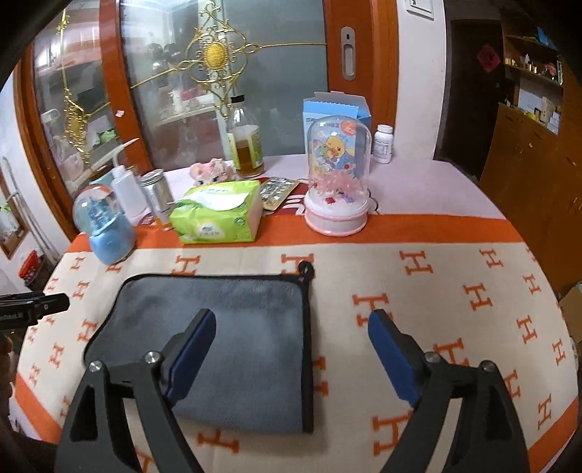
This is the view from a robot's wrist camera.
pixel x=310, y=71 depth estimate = 46 cm
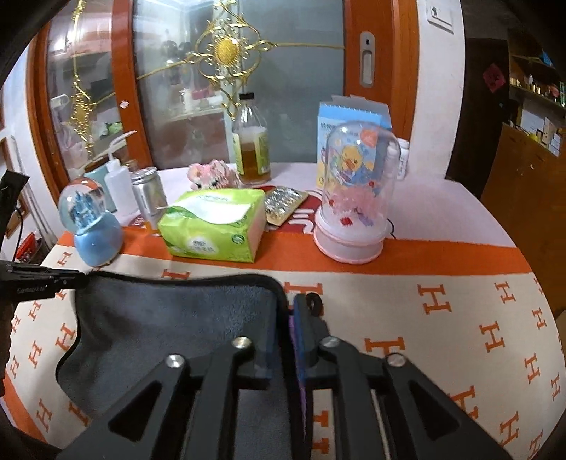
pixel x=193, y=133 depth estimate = 56 cm
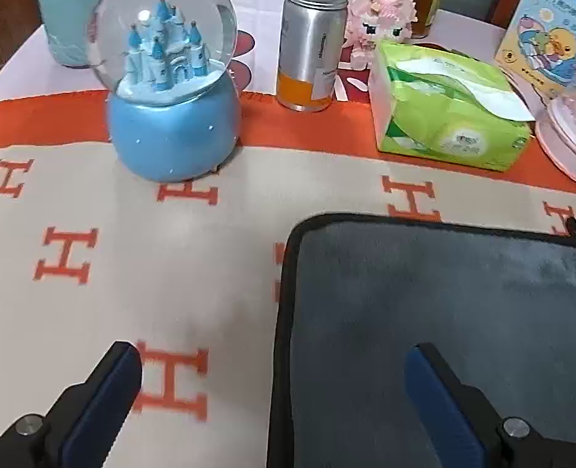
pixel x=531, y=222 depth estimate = 30 cm
